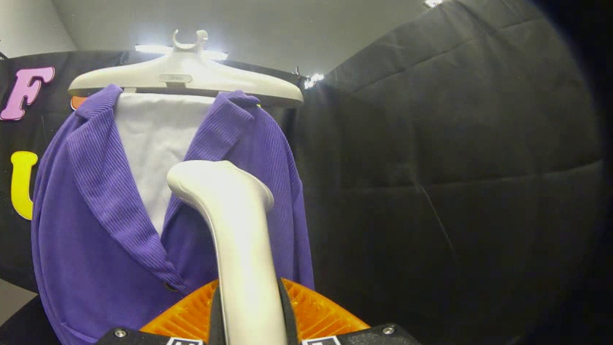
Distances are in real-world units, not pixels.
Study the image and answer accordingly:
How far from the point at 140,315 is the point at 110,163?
211 millimetres

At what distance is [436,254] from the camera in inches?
19.32

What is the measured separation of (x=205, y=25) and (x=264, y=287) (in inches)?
106.25

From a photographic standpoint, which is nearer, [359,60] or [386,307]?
[386,307]

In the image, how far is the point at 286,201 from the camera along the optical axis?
28.3cm

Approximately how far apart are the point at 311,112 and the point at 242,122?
860mm

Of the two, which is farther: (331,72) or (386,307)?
(331,72)

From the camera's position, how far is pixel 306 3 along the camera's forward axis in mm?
1671

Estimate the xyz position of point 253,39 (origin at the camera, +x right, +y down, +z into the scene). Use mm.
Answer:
(-507, -1736, 2259)

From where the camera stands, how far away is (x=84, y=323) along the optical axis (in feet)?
0.433

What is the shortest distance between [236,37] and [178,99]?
2564 mm

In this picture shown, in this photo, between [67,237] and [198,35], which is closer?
[67,237]

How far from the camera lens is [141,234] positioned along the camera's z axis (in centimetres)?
19.1

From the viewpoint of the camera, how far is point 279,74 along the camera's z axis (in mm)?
1179

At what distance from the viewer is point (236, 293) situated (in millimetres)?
97

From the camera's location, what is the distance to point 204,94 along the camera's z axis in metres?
0.298

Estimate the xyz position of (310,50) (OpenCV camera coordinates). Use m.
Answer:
(0.133, -1.697, 2.566)
